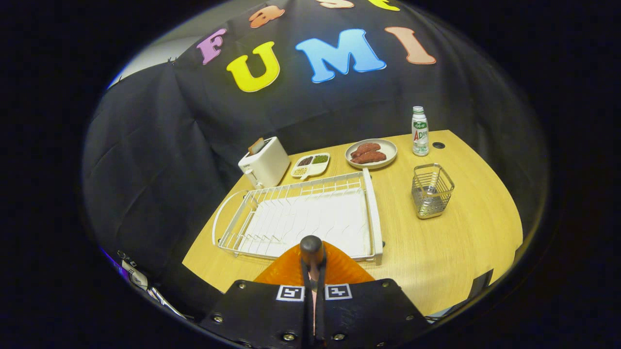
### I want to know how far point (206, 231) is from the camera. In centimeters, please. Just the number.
51.4

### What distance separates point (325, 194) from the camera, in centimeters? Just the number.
45.9

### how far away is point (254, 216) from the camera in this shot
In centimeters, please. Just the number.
48.9

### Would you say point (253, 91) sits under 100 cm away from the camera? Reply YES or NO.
YES

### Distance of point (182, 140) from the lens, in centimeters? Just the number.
70.4

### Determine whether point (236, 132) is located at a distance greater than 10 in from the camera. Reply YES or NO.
YES

